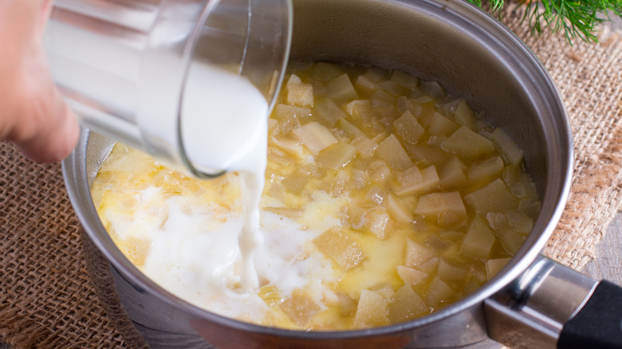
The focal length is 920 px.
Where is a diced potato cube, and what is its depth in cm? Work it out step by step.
Location: (468, 144)
Edge pixels: (442, 142), (495, 148)
Apparent span = √((495 − 442)² + (148 − 142)²) = 53 px
True span ≈ 2.2 cm
Depth = focal length × true span / apparent span = 920 × 2.2 / 53 = 38.2 cm
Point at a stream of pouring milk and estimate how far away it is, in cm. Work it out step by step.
Location: (229, 143)
Edge pixels: (211, 67), (257, 285)
Apparent span = √((257 − 211)² + (285 − 67)²) = 223 px
True span ≈ 7.5 cm
Depth = focal length × true span / apparent span = 920 × 7.5 / 223 = 30.9 cm
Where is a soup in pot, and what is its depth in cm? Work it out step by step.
Location: (334, 205)
Edge pixels: (111, 234), (529, 180)
Apparent span = √((529 − 111)² + (234 − 180)²) = 421 px
True span ≈ 16.3 cm
Depth = focal length × true span / apparent span = 920 × 16.3 / 421 = 35.6 cm
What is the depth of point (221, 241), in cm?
34.5
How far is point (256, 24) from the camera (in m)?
0.317
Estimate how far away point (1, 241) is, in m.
0.364
